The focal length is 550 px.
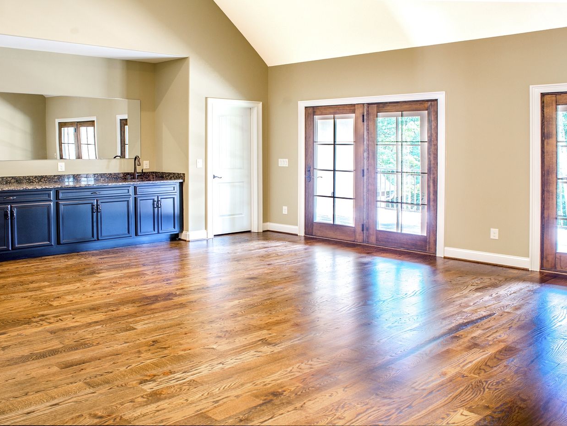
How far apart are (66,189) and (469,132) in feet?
16.2

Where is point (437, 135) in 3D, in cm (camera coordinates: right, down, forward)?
(190, -95, 678)

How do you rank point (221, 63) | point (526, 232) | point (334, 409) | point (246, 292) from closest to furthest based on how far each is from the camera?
1. point (334, 409)
2. point (246, 292)
3. point (526, 232)
4. point (221, 63)

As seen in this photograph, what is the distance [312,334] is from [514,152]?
353 centimetres

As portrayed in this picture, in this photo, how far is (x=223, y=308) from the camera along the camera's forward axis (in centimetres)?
464

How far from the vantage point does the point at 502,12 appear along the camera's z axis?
227 inches

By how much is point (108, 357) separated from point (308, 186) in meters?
5.24

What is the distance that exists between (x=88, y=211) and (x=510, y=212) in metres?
5.15

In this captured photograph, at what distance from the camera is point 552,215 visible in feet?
19.5

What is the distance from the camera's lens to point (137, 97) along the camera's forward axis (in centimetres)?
809

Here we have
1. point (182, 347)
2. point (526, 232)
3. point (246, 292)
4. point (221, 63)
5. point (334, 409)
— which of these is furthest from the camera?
point (221, 63)

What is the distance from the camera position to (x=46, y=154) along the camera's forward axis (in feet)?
23.6

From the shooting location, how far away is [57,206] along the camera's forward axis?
6.77 meters

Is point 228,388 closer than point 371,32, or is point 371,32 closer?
point 228,388

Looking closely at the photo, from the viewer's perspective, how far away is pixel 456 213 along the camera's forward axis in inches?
263

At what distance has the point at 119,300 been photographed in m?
4.87

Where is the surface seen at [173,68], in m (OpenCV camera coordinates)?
(-1.59, -2.08, 7.94)

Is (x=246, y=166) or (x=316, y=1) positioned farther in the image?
(x=246, y=166)

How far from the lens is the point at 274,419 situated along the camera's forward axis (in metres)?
2.72

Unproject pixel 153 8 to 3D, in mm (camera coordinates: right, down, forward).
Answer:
(-1710, -2689, 7198)

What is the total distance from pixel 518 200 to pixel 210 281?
3.52m

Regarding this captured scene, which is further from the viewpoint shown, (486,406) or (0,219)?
(0,219)

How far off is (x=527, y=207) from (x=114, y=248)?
5149mm
